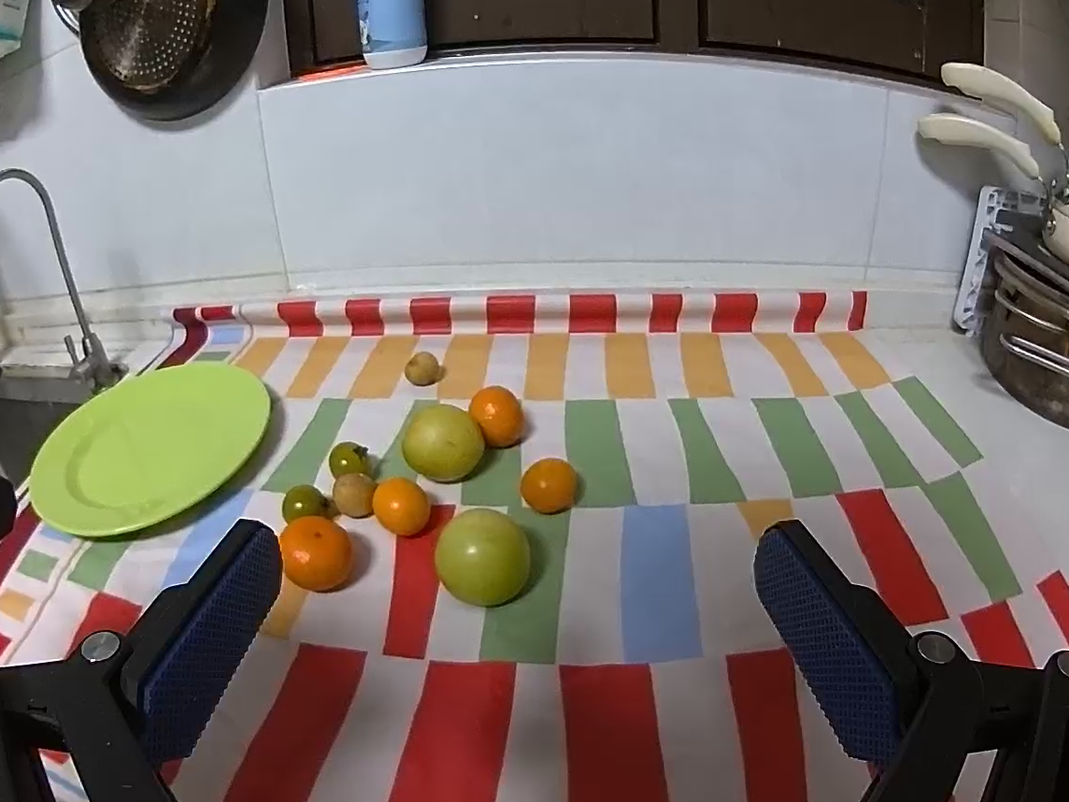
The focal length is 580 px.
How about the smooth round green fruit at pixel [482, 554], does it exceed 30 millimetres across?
Yes.
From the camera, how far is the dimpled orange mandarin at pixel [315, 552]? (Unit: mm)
272 millimetres.
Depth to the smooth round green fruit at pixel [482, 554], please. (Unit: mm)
262 millimetres.
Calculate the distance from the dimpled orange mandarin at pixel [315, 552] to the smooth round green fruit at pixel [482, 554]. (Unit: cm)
8.9 centimetres.
